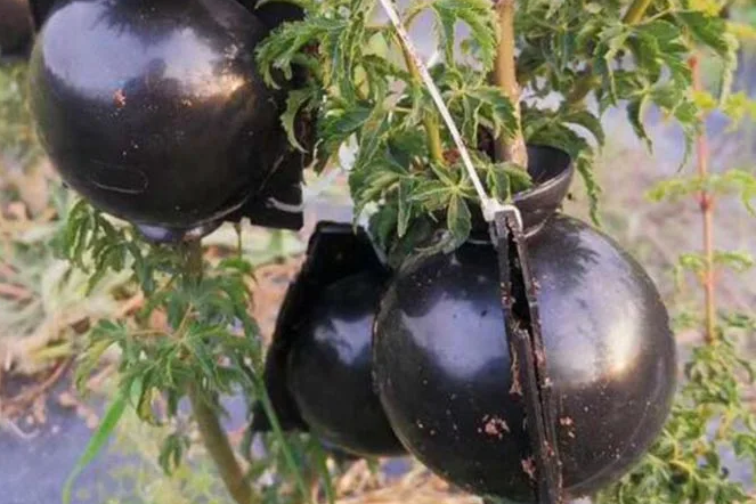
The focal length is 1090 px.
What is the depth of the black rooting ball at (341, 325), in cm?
36.2
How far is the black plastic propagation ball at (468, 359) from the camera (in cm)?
27.7
